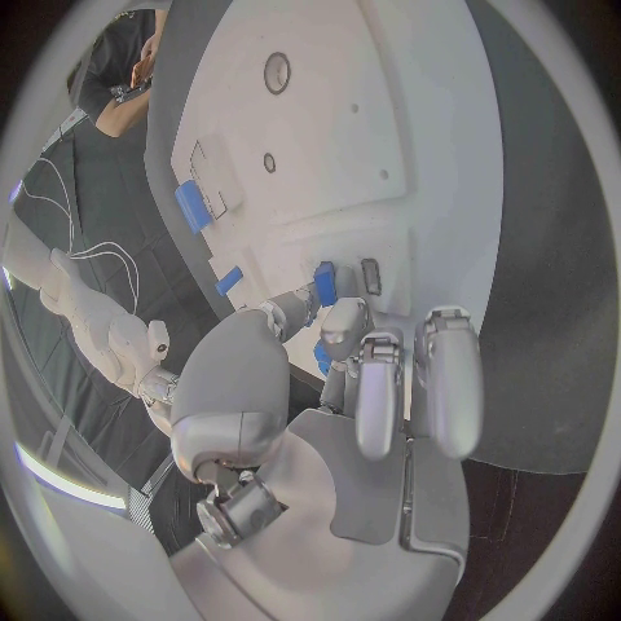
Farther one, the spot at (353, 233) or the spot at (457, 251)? The spot at (353, 233).
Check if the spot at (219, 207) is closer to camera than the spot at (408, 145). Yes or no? No.
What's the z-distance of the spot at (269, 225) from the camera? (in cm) Approx. 15.6 centimetres.
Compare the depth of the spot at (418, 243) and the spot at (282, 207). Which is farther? The spot at (282, 207).
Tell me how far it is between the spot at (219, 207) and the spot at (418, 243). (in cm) Approx. 18.4 centimetres.
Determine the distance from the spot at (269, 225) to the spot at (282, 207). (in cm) Approx. 3.3 centimetres.
